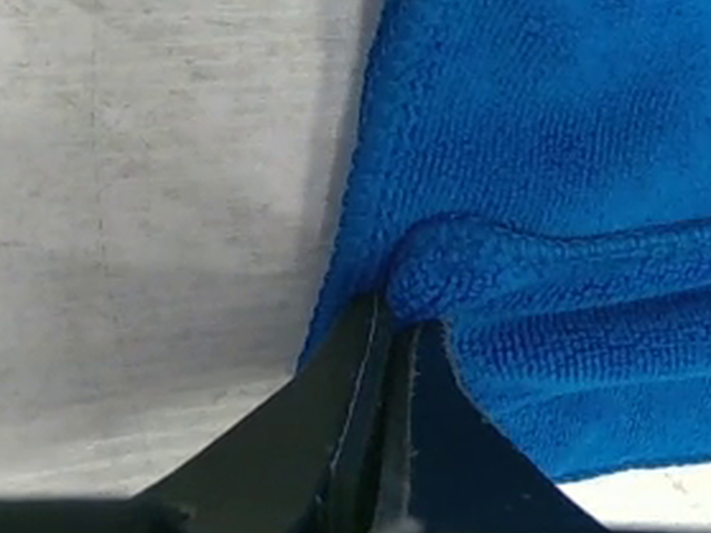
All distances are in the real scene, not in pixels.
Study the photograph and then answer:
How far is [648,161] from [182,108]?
2.79 inches

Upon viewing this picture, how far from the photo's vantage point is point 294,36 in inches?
4.94

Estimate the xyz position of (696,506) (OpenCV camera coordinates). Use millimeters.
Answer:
(76, 53, 220)

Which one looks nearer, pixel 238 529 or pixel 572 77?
pixel 238 529

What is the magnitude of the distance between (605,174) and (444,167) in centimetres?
2.7

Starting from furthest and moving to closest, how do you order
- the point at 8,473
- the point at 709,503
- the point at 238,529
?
the point at 709,503 → the point at 8,473 → the point at 238,529

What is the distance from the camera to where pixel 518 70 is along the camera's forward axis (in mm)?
135

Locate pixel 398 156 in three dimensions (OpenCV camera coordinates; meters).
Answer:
(0.006, -0.015, 0.136)

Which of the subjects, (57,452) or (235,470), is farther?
(57,452)

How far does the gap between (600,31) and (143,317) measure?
0.244 ft

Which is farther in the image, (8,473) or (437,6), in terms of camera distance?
(8,473)

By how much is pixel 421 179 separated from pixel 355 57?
0.067 ft

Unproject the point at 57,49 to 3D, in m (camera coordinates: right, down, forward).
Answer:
(-0.034, -0.025, 0.117)

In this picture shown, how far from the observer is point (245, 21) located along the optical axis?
0.401 feet

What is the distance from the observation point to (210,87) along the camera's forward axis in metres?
0.126

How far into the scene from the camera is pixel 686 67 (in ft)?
0.469

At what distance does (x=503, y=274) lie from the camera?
150 mm

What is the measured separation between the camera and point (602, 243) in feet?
0.512

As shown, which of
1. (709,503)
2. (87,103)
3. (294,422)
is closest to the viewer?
(294,422)

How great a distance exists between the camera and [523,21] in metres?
0.131

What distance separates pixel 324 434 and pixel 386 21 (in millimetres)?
58

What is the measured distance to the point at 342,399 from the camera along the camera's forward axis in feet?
0.339

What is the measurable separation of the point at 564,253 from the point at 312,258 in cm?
3.9
